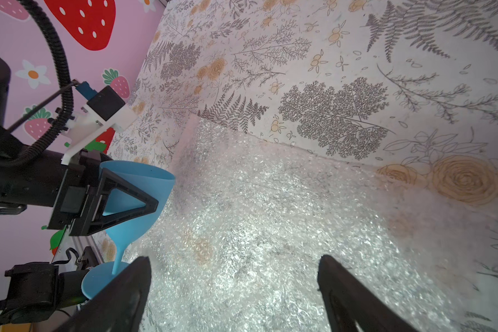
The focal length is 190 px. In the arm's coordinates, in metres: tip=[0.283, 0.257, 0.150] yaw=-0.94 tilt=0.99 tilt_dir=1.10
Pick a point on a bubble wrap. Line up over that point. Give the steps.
Bubble wrap: pixel (266, 206)
Going straight down, the gripper lands at: (307, 255)
Gap right in the image ≈ -0.043 m
Gap up in the image ≈ 0.054 m
Image right, in the arm's axes = (cos(yaw), sin(yaw)) = (cos(-0.94), sin(-0.94)) = (0.590, -0.808)
Image up, in the arm's axes = (-sin(yaw), cos(yaw)) = (0.808, 0.590)
Move = gap right × image right + gap up × image up = -0.043 × (0.590, -0.808) + 0.054 × (0.808, 0.590) = (0.018, 0.067) m
New position = tip + move = (0.283, 0.257) + (0.018, 0.067) = (0.301, 0.324) m
Distance to move = √(0.018² + 0.067²) = 0.069 m
Lined up before moving (within 0.02 m)? 0.069 ≥ 0.02, so no
